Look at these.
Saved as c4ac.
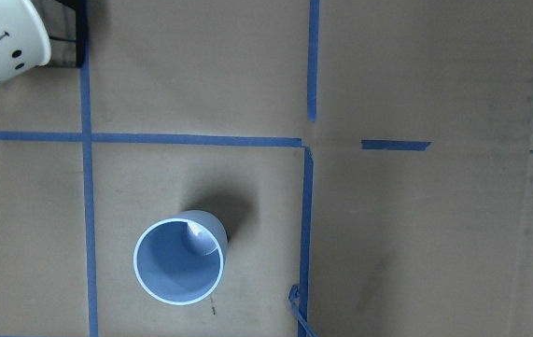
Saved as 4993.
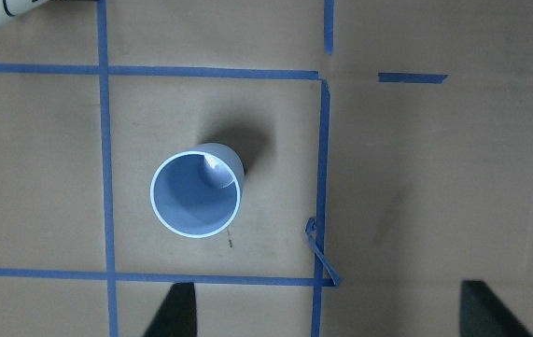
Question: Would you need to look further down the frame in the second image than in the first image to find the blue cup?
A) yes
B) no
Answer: B

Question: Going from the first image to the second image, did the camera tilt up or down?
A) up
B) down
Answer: B

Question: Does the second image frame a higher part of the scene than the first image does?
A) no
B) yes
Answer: A

